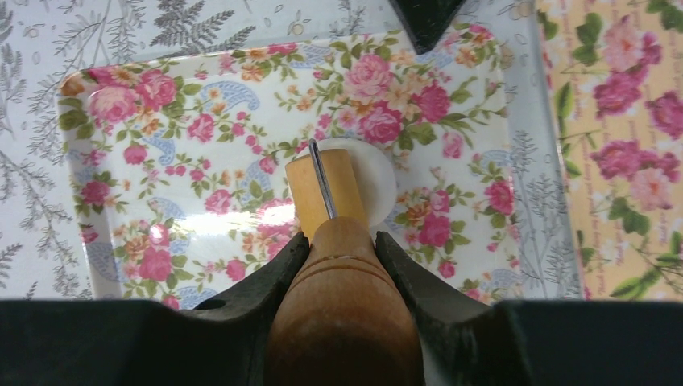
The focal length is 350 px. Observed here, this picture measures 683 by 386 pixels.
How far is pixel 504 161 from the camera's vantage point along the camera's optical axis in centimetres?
25.6

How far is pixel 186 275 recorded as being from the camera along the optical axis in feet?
0.82

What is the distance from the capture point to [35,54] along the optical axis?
0.23m

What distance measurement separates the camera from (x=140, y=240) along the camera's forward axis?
24.7 cm

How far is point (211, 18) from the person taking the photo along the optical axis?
238 millimetres

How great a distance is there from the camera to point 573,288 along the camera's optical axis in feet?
0.88

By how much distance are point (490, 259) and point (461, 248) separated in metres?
0.03

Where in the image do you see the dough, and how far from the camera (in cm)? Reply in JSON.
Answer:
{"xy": [382, 183], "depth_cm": 24.4}

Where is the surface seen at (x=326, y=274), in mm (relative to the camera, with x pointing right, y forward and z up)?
(-4, 84, -19)

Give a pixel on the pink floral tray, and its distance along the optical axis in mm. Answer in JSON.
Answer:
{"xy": [200, 112], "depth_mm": 241}

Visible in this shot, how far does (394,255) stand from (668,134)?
0.891 ft

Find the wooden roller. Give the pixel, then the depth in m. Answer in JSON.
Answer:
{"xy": [325, 191], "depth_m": 0.191}

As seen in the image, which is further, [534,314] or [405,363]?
[405,363]

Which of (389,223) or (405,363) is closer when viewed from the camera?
(405,363)

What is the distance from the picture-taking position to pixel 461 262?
0.852ft

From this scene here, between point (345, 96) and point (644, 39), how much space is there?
0.22 m

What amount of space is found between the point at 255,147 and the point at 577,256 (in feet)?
0.81

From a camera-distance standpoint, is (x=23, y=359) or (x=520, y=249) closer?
(x=23, y=359)

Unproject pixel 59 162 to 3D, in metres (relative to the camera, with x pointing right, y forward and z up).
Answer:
(-0.200, 0.242, 0.025)

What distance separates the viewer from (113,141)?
0.24 meters
